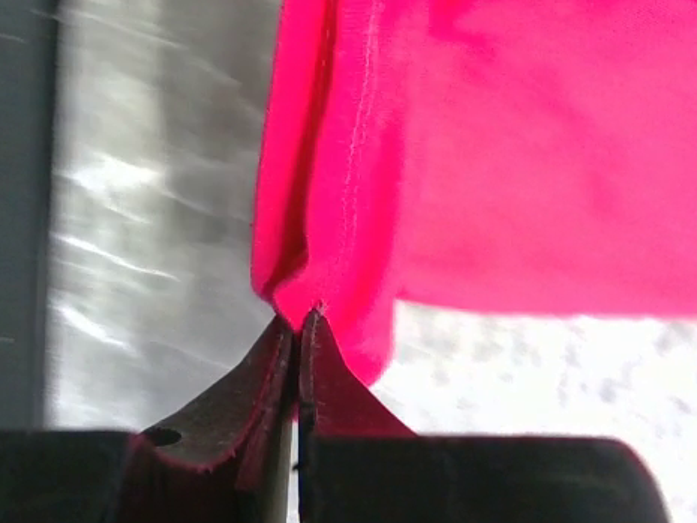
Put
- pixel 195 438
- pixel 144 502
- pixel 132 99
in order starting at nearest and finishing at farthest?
pixel 144 502 < pixel 195 438 < pixel 132 99

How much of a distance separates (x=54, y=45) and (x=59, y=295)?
70 millimetres

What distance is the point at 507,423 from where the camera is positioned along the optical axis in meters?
0.243

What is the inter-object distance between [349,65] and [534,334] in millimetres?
129

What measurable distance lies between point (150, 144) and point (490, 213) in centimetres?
10.5

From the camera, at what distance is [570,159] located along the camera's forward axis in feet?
0.618

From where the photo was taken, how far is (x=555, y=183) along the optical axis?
19.1 cm

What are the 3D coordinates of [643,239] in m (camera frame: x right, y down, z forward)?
(0.102, -0.008, 0.208)

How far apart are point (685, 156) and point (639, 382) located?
0.341 feet

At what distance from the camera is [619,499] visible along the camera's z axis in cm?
3.2

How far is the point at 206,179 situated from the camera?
0.536 feet

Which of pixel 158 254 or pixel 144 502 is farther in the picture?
pixel 158 254

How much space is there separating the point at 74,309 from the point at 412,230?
0.341ft

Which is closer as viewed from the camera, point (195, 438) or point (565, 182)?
point (195, 438)

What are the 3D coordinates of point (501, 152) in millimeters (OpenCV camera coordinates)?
(47, -34, 182)

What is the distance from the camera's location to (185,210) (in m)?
0.166

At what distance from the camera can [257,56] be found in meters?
0.153

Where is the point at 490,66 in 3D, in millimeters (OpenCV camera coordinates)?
(41, -56, 169)

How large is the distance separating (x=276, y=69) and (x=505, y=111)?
2.78 inches

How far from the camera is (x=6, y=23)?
0.133 metres

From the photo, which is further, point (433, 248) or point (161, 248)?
point (433, 248)

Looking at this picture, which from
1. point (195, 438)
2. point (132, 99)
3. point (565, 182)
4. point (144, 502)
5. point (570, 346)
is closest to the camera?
point (144, 502)

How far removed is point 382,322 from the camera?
19.4cm
